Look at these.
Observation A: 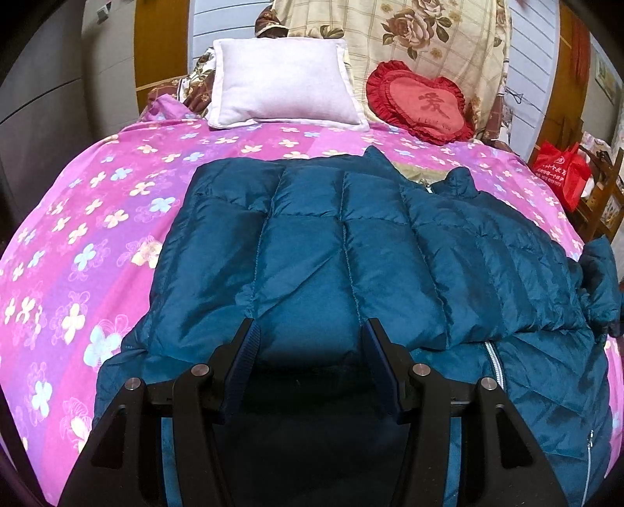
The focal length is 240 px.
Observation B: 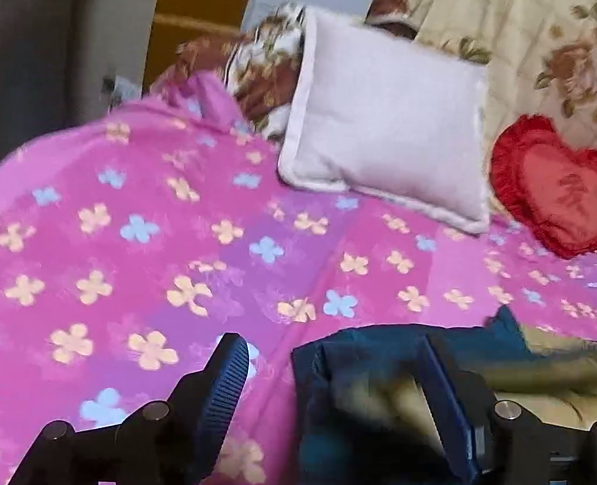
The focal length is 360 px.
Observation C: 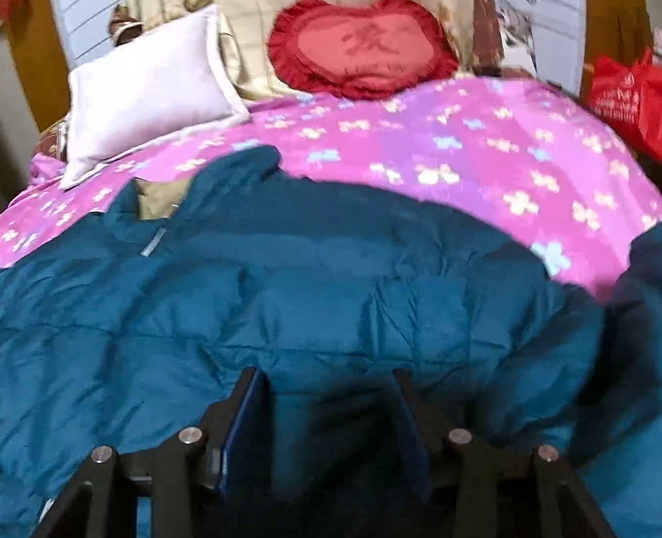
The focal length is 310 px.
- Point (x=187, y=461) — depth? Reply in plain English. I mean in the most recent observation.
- Close to 5.9 cm.
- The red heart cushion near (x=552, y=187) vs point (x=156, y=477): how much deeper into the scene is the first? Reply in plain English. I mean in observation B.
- That's about 67.6 cm.
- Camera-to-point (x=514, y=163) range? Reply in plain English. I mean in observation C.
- 30.8 cm.
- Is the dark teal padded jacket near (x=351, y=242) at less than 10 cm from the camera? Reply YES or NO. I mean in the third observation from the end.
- NO
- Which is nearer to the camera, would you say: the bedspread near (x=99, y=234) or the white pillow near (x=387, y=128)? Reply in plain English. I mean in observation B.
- The bedspread is closest.
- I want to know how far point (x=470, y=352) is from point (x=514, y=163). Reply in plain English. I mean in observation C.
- Roughly 29.5 cm in a straight line.
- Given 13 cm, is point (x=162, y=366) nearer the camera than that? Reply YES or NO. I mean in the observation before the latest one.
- NO
